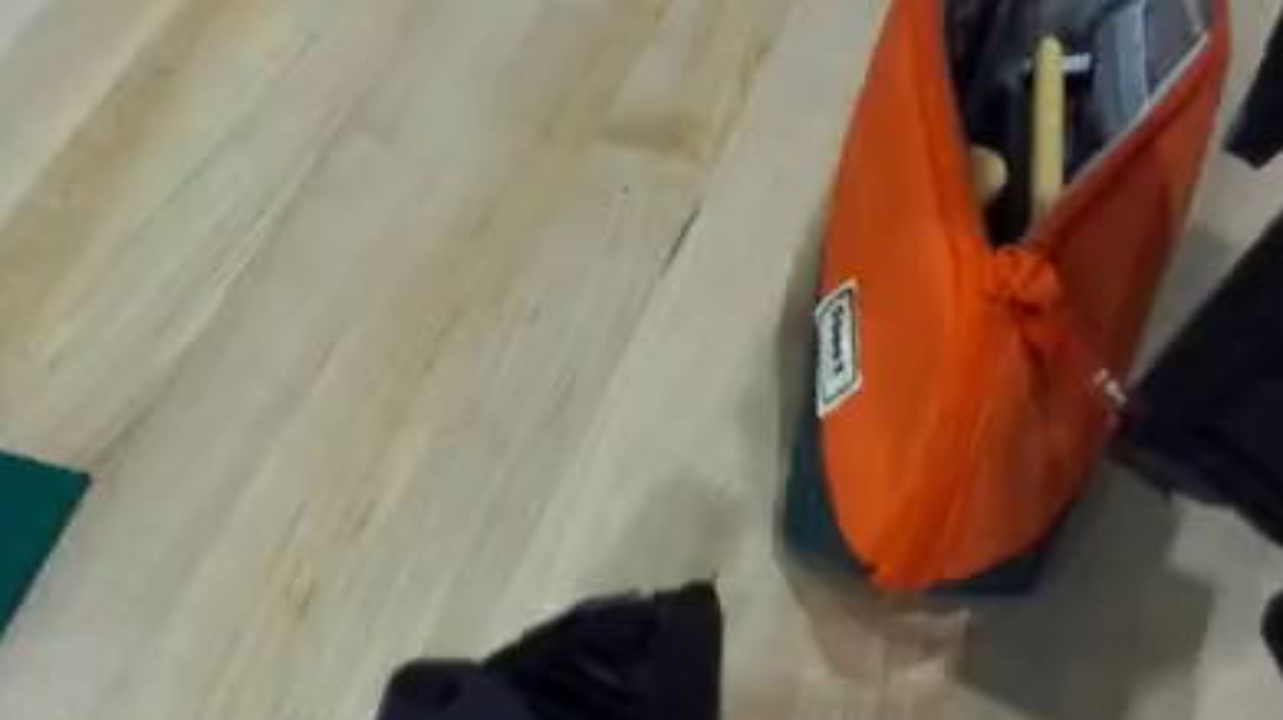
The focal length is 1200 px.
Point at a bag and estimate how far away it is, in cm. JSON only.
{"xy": [978, 317], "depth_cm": 29.1}
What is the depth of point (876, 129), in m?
0.34
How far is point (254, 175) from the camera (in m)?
0.43
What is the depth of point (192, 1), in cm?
47.3
